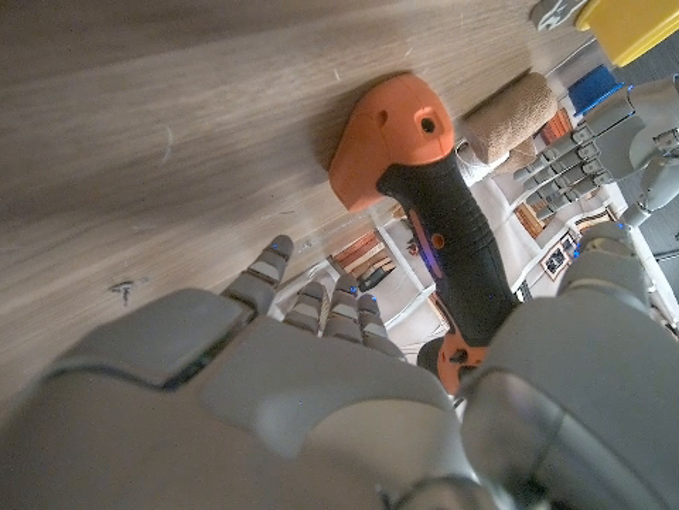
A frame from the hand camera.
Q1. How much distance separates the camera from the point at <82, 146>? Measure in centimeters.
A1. 10.1 centimeters

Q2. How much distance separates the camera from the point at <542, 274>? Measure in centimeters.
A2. 87.7 centimeters

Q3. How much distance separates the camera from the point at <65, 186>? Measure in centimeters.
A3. 11.1 centimeters

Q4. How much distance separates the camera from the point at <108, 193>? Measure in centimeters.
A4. 12.4 centimeters

